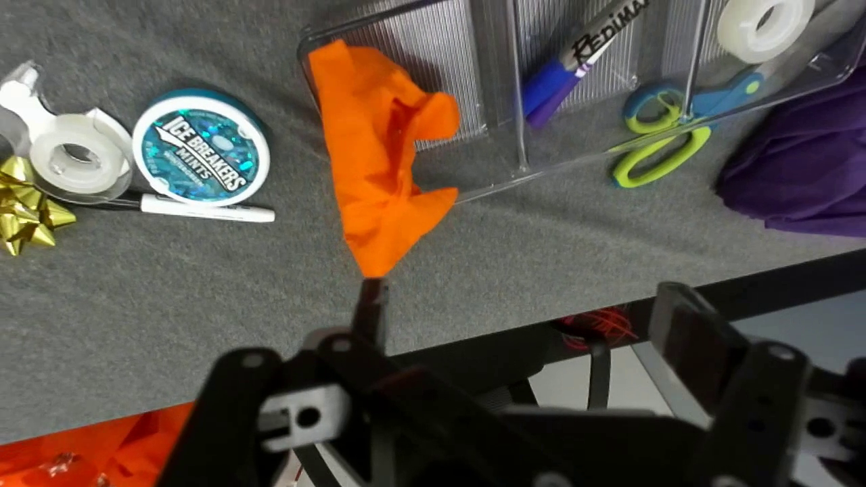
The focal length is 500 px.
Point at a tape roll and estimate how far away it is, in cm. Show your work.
Pixel: (735, 30)
Edges: (716, 32), (802, 32)
Size in the image = 802 - 716 = 86 px
Physical size ≈ 6.1 cm
Depth = focal length * physical size / size in the image = 500 * 6.1 / 86 = 35.5 cm
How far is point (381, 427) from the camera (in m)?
0.095
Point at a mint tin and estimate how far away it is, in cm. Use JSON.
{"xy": [202, 148], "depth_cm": 30.5}
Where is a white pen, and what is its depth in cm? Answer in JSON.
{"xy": [202, 207], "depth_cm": 34.0}
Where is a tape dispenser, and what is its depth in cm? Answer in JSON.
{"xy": [44, 115], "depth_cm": 28.2}
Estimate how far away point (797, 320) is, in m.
1.554
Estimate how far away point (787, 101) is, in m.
0.401
